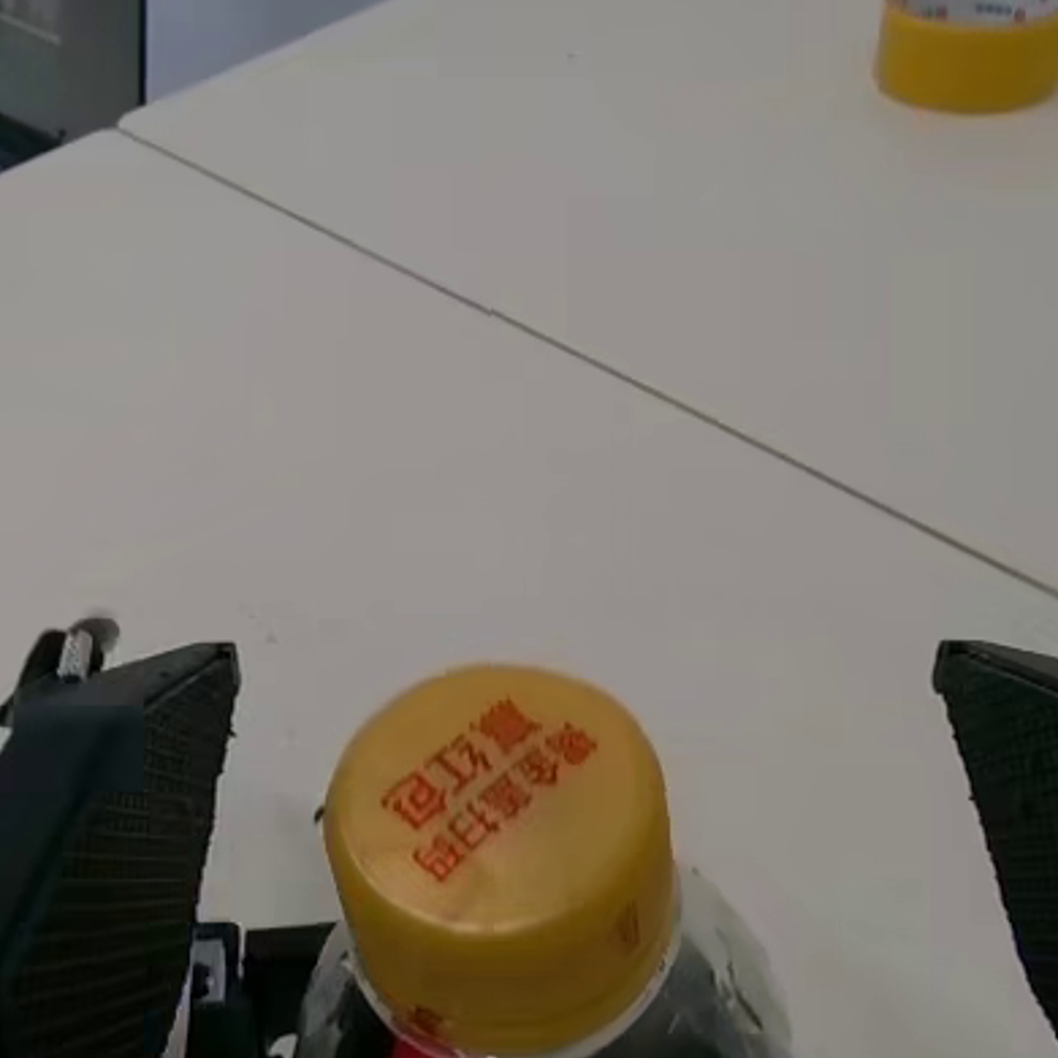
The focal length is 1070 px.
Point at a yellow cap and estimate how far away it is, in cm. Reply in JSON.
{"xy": [495, 826], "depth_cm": 8.6}
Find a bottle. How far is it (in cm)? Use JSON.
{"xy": [549, 1037], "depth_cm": 9.2}
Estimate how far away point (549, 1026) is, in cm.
9.1
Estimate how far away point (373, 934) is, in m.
0.087
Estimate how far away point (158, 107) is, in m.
0.593
